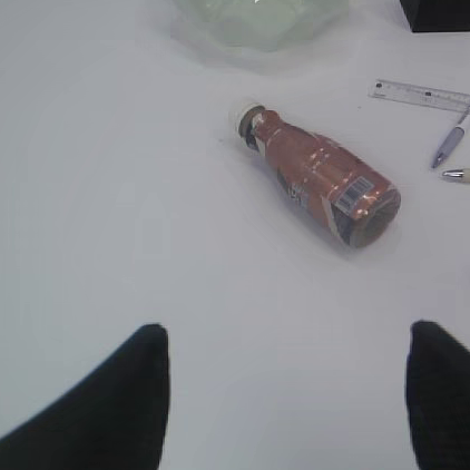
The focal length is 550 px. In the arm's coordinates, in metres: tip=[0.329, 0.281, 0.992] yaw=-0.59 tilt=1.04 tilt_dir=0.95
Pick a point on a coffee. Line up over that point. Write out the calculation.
Coffee: at (320, 178)
Where the gripper would land: below the image
Gap right in the image ≈ 0.038 m
Gap up in the image ≈ 0.227 m
Image right, in the arm's axes = (cos(yaw), sin(yaw)) = (cos(-0.59), sin(-0.59)) = (0.831, -0.556)
Image up, in the arm's axes = (-sin(yaw), cos(yaw)) = (0.556, 0.831)
Move = gap right · image right + gap up · image up = 0.038 · (0.831, -0.556) + 0.227 · (0.556, 0.831) = (0.158, 0.168) m
New position = tip + move = (0.329, 0.281) + (0.158, 0.168) = (0.487, 0.449) m
Length of the move = √(0.158² + 0.168²) = 0.231 m
Lined up to begin with (within 0.02 m)? 0.231 ≥ 0.02, so no
